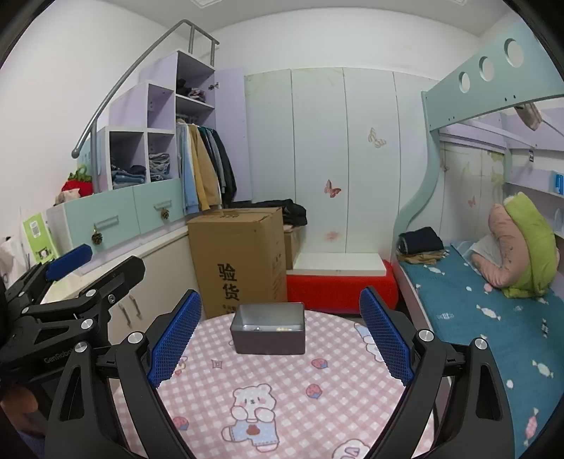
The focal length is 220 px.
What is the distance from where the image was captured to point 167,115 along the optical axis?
1080 millimetres

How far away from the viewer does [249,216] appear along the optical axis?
108.7 centimetres

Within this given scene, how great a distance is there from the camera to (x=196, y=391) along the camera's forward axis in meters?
0.301

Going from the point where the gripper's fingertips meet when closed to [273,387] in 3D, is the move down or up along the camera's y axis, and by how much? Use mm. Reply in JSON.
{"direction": "down", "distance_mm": 232}

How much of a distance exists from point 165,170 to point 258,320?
108.7cm

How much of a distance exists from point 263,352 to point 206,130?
1461mm

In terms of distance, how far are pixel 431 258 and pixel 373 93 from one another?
127.1 cm

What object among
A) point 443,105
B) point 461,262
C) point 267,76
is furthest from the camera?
point 267,76

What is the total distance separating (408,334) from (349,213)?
5.322ft

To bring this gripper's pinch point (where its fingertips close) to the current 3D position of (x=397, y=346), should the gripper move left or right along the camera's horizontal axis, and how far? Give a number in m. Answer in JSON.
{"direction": "right", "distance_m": 0.048}

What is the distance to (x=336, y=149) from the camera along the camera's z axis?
148.3 centimetres

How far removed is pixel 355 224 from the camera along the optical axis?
1.618m

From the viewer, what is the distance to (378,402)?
25.3cm

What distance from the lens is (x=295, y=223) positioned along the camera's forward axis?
4.908 ft

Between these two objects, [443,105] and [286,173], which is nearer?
[443,105]

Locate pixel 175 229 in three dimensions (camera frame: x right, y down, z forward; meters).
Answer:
(-0.602, -0.032, 1.188)

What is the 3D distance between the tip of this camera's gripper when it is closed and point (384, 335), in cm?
6.7

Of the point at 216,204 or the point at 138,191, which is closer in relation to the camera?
the point at 138,191

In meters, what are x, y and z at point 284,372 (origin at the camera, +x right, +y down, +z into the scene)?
(0.012, 0.257, 0.351)

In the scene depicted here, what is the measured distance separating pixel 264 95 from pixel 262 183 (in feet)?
2.392

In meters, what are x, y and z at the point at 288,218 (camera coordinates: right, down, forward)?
(0.067, -0.113, 1.448)

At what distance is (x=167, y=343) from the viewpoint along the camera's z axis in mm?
75

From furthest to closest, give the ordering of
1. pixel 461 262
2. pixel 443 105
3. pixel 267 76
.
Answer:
pixel 267 76, pixel 461 262, pixel 443 105

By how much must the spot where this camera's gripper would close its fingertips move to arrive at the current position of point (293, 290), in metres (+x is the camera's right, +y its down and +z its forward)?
(0.102, 0.342, 1.337)

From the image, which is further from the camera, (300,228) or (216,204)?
(300,228)

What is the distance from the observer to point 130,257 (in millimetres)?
123

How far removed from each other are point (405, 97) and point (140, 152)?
1.821m
